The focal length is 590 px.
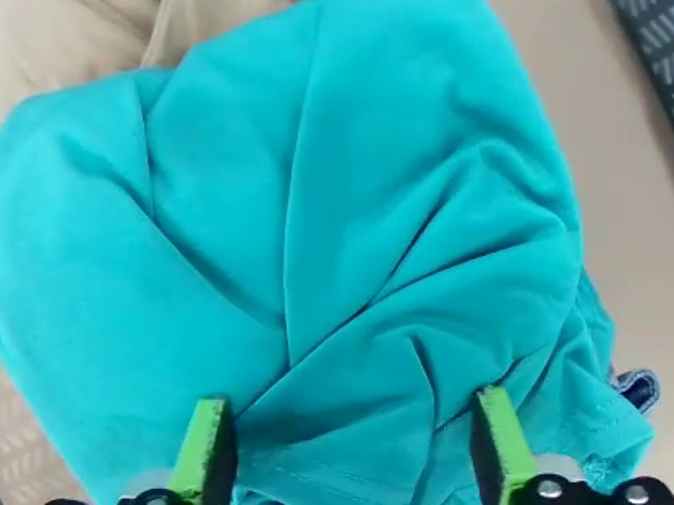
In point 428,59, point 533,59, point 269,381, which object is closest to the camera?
point 428,59

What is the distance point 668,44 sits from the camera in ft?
0.704

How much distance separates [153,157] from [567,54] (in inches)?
8.36

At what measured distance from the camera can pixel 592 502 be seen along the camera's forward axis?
3.69 inches

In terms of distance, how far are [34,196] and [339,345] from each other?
0.081 meters

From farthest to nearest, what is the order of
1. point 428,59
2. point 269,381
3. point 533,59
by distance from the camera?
point 533,59
point 269,381
point 428,59

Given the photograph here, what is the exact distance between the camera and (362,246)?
131 mm

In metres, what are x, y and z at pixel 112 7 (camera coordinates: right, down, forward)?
(-0.063, -0.069, 0.148)

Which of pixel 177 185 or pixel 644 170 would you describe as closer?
pixel 177 185

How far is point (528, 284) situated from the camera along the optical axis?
0.446 feet

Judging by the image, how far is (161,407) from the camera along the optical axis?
148mm

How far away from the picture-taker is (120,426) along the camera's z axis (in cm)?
15.2

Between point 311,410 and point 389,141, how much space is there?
7.0cm

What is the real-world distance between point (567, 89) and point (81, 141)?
221 millimetres

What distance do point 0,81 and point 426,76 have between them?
12.8cm

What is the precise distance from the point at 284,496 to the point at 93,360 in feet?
0.204

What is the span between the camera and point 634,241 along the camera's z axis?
26.3cm

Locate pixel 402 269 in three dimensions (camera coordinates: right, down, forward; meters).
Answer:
(0.015, 0.004, 0.133)

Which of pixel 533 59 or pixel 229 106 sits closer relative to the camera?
pixel 229 106

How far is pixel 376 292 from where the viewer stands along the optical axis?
0.135 meters

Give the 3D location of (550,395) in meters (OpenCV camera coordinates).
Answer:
(0.058, 0.040, 0.151)

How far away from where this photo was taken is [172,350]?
0.460 ft

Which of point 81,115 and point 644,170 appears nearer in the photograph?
point 81,115
